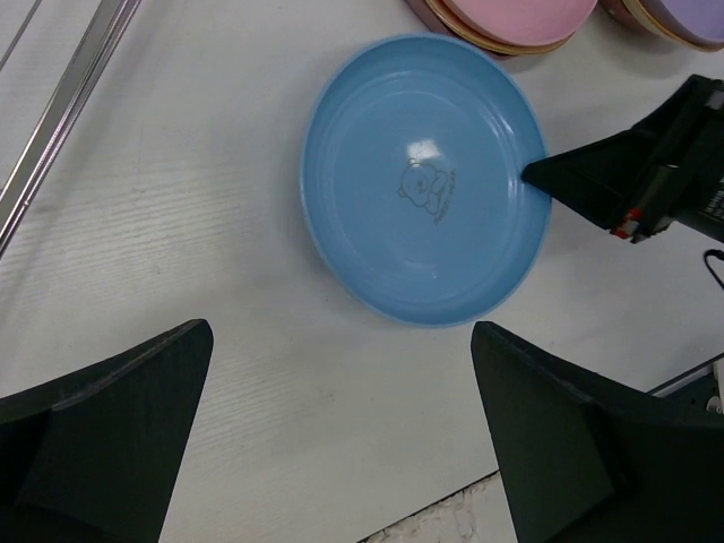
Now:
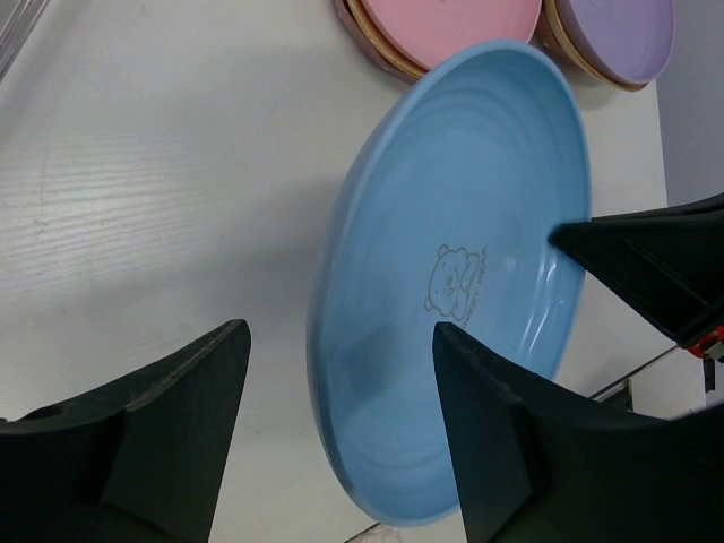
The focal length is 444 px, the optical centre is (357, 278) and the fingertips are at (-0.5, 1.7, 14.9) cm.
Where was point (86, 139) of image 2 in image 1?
[175, 115]
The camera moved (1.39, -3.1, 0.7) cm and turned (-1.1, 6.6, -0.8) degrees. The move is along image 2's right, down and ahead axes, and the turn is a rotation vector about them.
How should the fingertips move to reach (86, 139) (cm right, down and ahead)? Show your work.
Same point in image 1: (175, 115)
Lens distortion: small
Corrected for the turn = (175, 115) rotated by (1.1, -6.6, 0.8) degrees = (113, 93)
Disparity in y = 93 - 139 = -46 px
Pixels from centre = 93 - 278 = -185 px
Depth = (focal length · move down - pixels from centre · move ahead) / disparity = (444 · (-3.1) - (-185) · 0.7) / (-46) = (-1376.4 - (-129.5)) / (-46) = -1246.9 / (-46) = 27.1 cm
Right of the camera ≈ -16.8 cm
Down from the camera ≈ -8.6 cm
From the fingertips = (right, down, depth) - fingertips = (-16.8, -8.6, 27.1) - (-0.5, 1.7, 14.9) = (-16.3, -10.3, 12.2) cm
Between the fingers? no
